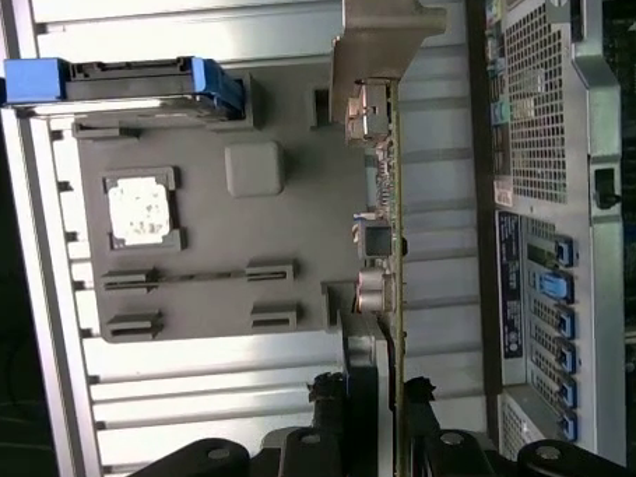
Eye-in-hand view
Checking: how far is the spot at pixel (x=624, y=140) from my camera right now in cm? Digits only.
40.5
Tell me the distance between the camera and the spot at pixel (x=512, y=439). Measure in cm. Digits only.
42.2
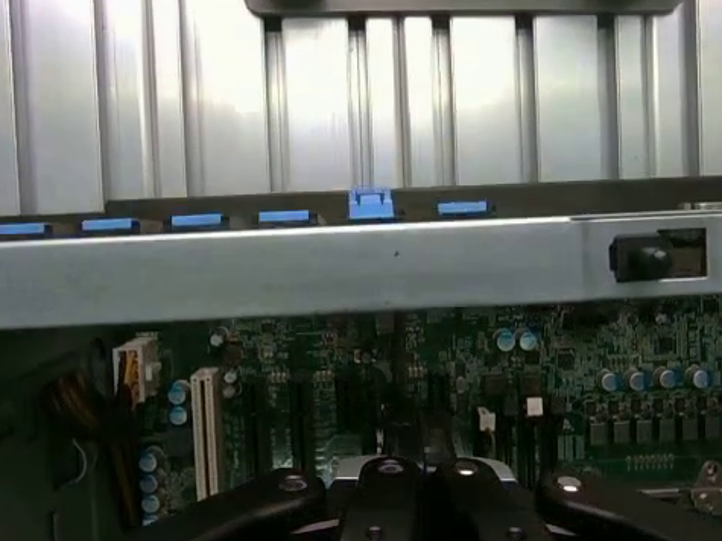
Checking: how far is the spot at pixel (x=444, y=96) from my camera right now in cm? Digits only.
27.9
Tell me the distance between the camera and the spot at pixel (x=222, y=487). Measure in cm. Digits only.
26.9
